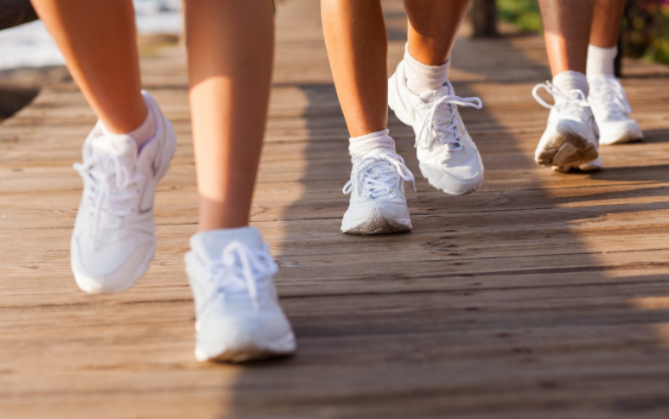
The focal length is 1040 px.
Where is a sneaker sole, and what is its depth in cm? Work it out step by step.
Pixel: (253, 351)
Edge pixels: (196, 359), (295, 345)
Apparent size = √((295 - 196)² + (359 - 345)²) = 100 px
True size ≈ 10.0 cm
Distance = focal length · true size / apparent size = 1040 · 10.0 / 100 = 104.0 cm
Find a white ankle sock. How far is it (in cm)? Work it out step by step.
Pixel: (424, 74)
Edge pixels: (405, 67), (445, 81)
Apparent size = √((445 - 405)² + (81 - 67)²) = 42 px
True size ≈ 6.3 cm
Distance = focal length · true size / apparent size = 1040 · 6.3 / 42 = 156.0 cm
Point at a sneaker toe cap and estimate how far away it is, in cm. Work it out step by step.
Pixel: (244, 336)
Edge pixels: (197, 340), (292, 332)
Apparent size = √((292 - 197)² + (340 - 332)²) = 95 px
True size ≈ 9.5 cm
Distance = focal length · true size / apparent size = 1040 · 9.5 / 95 = 104.0 cm
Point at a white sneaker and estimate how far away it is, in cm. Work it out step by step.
Pixel: (118, 206)
Edge pixels: (98, 292), (144, 92)
Apparent size = √((144 - 98)² + (292 - 92)²) = 205 px
True size ≈ 22.4 cm
Distance = focal length · true size / apparent size = 1040 · 22.4 / 205 = 113.6 cm
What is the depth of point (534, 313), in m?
1.137
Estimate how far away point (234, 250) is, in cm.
105.1
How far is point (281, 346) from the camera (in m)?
1.041
